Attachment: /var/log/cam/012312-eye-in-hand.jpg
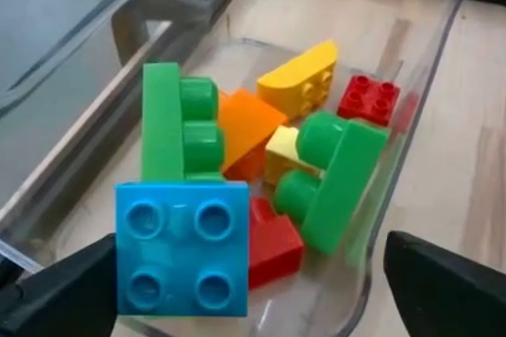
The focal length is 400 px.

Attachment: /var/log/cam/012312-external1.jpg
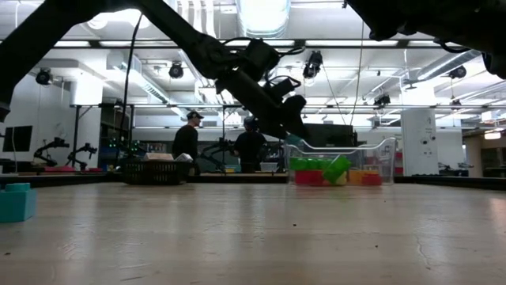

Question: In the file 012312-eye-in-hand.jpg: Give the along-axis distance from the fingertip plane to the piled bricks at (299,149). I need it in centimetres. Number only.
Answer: 8.9

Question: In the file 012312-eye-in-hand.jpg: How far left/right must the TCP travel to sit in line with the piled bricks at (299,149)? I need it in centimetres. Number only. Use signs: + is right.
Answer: 2.7

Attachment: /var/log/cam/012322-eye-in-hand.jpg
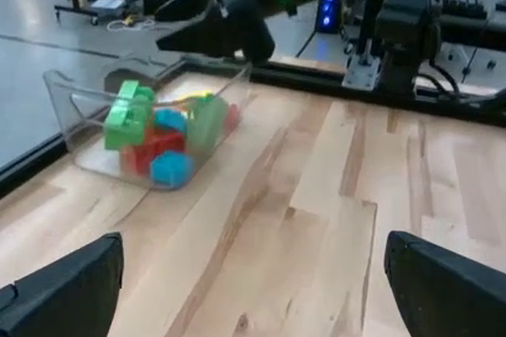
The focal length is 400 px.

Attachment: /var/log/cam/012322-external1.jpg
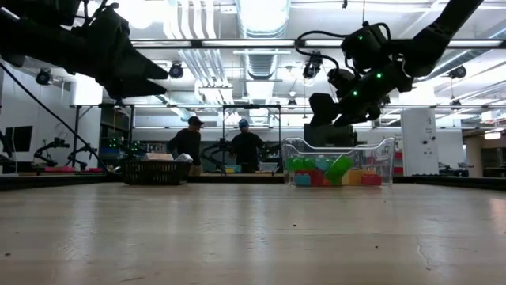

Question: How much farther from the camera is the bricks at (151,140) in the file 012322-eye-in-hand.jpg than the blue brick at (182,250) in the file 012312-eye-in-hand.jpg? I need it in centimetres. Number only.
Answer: 31.3

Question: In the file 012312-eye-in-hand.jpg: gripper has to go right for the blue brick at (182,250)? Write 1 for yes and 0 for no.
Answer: 0

